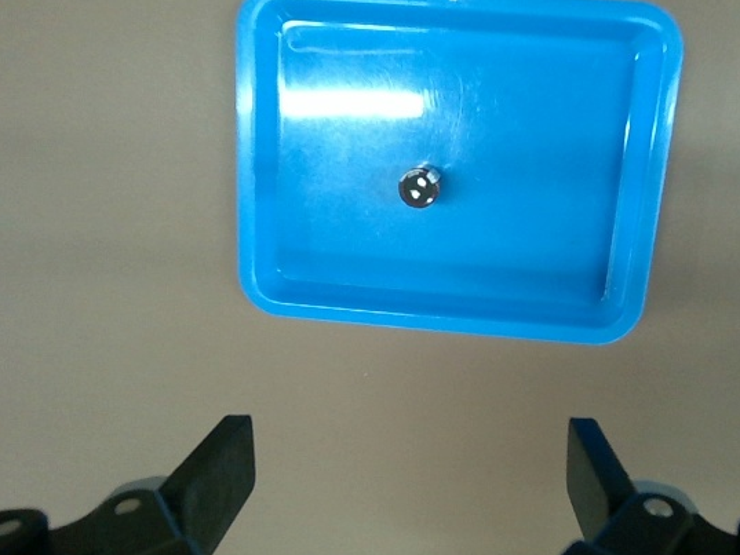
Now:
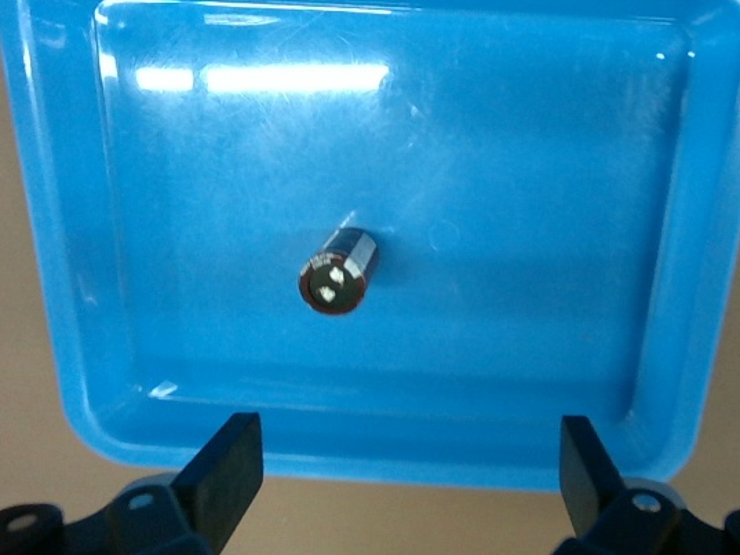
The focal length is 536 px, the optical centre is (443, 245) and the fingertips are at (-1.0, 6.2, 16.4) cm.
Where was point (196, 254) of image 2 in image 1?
[327, 179]
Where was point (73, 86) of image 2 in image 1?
[268, 71]
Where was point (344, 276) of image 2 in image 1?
[426, 183]
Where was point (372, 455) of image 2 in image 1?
[432, 311]
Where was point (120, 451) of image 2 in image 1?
[268, 305]
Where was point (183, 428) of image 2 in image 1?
[308, 295]
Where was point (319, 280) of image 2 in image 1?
[410, 185]
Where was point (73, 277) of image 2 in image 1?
[256, 188]
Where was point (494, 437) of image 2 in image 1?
[514, 305]
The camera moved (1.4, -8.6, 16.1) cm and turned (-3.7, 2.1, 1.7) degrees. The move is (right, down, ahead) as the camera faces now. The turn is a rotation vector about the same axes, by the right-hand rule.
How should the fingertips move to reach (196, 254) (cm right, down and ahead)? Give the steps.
In image 1: (327, 179)
Lens distortion: small
With the camera's turn undone = (327, 179) rotated by (3.7, -2.1, -1.7) degrees = (303, 147)
Shift in x = 303 − 196 = 107 px
Pixels from centre = 303 − 443 = -140 px
Depth = (focal length × move right − pixels from centre × move ahead) ÷ shift = (536 × 1.4 − (-140) × 16.1) ÷ 107 = (750.4 − (-2254)) ÷ 107 = 3004.4 ÷ 107 = 28.1 cm
Right of the camera = (x − centre x) × depth ÷ focal length = (196 − 443) × 28.1 ÷ 536 = -12.9 cm
Down from the camera = (y − centre y) × depth ÷ focal length = (254 − 245) × 28.1 ÷ 536 = 0.5 cm
Offset = (right, down, depth) − fingertips = (-12.9, 0.5, 28.1) − (-1.0, 6.2, 16.4) = (-11.9, -5.7, 11.7) cm
Between the fingers? no
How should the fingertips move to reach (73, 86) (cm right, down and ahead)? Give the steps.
In image 1: (268, 71)
Lens distortion: small
With the camera's turn undone = (268, 71) rotated by (3.7, -2.1, -1.7) degrees = (236, 35)
Shift in x = 236 − 73 = 163 px
Pixels from centre = 236 − 443 = -207 px
Depth = (focal length × move right − pixels from centre × move ahead) ÷ shift = (536 × 1.4 − (-207) × 16.1) ÷ 163 = (750.4 − (-3332.7)) ÷ 163 = 4083.1 ÷ 163 = 25.0 cm
Right of the camera ≈ -17.5 cm
Down from the camera ≈ -7.5 cm
Offset = (right, down, depth) − fingertips = (-17.5, -7.5, 25.0) − (-1.0, 6.2, 16.4) = (-16.5, -13.7, 8.6) cm
Between the fingers? no
